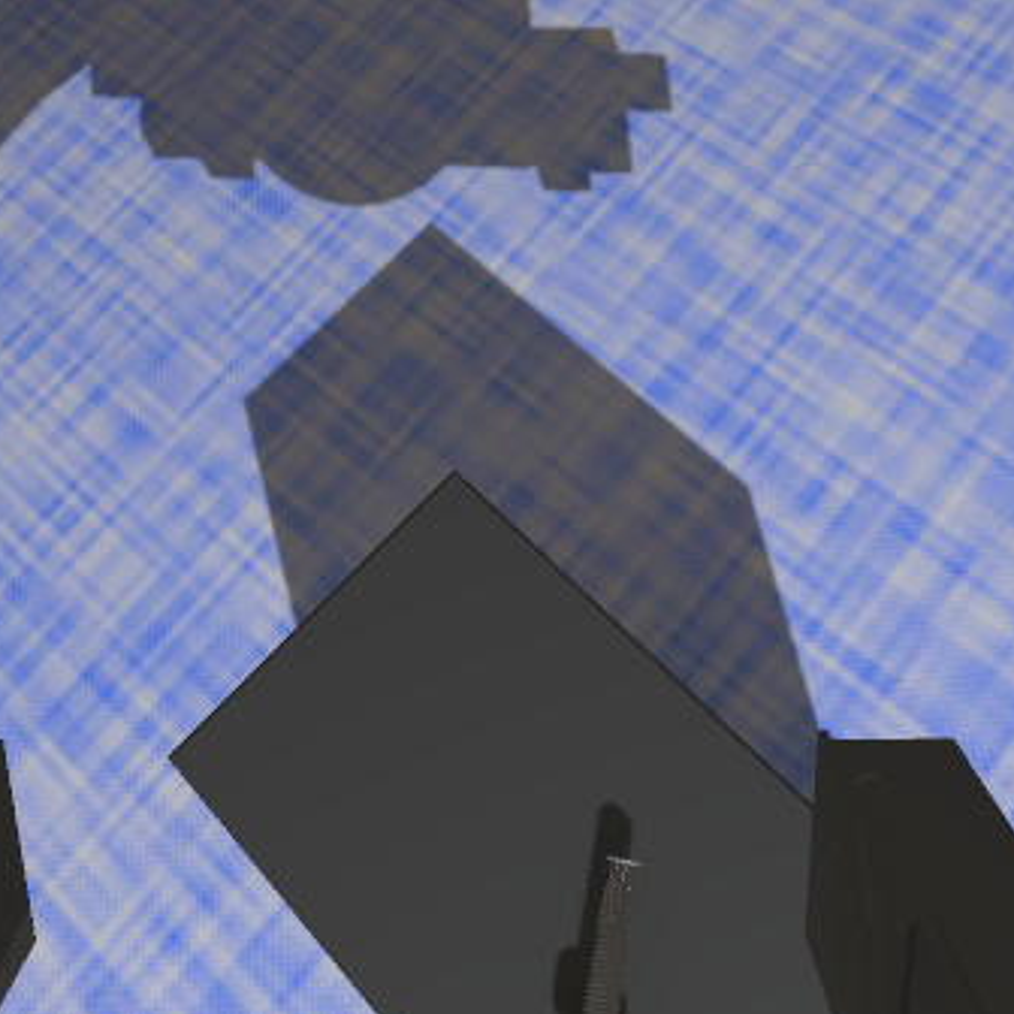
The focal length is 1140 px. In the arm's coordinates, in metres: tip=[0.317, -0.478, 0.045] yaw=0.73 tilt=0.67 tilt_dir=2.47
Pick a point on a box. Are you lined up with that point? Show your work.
Box: pixel (496, 834)
Where the gripper would land if lowered straight down: (525, 842)
Offset right in the picture ≈ -0.004 m
Offset up in the picture ≈ 0.001 m
Picture right, in the arm's axes = (cos(yaw), sin(yaw)) = (cos(0.73), sin(0.73)) = (0.745, 0.667)
Picture up, in the arm's axes = (-sin(yaw), cos(yaw)) = (-0.667, 0.745)
Move = offset right × picture right + offset up × picture up = -0.004 × (0.745, 0.667) + 0.001 × (-0.667, 0.745) = (-0.004, -0.002) m
New position = tip + move = (0.317, -0.478) + (-0.004, -0.002) = (0.313, -0.480) m
Distance to move = √((-0.004)² + (-0.002)²) = 0.004 m
Lined up (within 0.02 m)? 0.004 < 0.02, so yes
